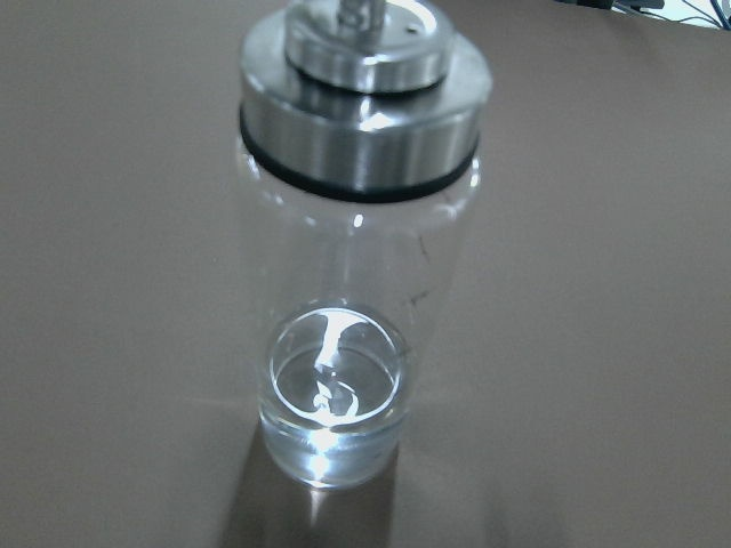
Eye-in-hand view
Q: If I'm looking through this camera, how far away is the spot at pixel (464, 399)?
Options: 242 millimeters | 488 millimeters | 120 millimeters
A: 242 millimeters
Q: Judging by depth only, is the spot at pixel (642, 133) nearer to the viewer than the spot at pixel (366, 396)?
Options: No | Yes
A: No
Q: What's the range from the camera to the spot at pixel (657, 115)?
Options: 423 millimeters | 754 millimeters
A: 423 millimeters
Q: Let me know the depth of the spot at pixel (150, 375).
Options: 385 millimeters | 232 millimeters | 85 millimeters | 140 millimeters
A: 232 millimeters
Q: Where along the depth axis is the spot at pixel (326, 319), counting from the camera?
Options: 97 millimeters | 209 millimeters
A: 209 millimeters
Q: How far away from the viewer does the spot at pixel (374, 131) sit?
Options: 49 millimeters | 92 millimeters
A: 92 millimeters
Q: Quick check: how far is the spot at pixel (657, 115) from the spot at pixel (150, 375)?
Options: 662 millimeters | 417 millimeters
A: 417 millimeters
